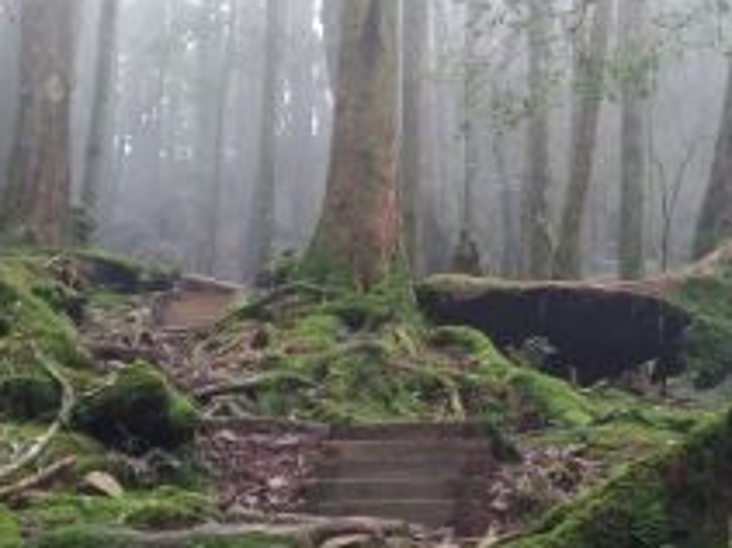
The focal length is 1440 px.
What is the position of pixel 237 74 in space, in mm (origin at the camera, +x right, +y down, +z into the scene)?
(-4749, -7422, 54499)

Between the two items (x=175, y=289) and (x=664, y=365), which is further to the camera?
(x=175, y=289)

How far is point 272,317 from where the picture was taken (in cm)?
1394

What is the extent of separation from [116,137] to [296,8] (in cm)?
811

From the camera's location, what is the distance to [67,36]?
69.3ft

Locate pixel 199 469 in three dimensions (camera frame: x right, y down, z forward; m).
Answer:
(-1.06, 1.25, 9.23)

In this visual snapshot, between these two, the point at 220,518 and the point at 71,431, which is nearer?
the point at 220,518

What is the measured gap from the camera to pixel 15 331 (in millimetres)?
11114

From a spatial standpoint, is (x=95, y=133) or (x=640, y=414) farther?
(x=95, y=133)

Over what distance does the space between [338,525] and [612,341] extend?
8.16m

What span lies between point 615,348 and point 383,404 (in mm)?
4355

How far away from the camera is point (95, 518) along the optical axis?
7052 millimetres

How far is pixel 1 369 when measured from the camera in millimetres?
10197

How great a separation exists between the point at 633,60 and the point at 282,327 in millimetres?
4372

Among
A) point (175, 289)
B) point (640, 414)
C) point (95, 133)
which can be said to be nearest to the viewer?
point (640, 414)

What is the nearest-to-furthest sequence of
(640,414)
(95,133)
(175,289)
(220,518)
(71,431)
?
(220,518) < (71,431) < (640,414) < (175,289) < (95,133)

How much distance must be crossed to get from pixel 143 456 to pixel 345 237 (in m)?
6.11

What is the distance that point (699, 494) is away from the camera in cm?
554

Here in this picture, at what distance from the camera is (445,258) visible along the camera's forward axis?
22.4 m

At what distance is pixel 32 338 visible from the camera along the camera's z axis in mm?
10929

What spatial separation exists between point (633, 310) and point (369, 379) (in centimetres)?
401

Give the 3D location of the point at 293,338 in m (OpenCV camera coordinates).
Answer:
(-0.64, 0.58, 12.88)

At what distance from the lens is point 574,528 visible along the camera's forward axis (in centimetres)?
547
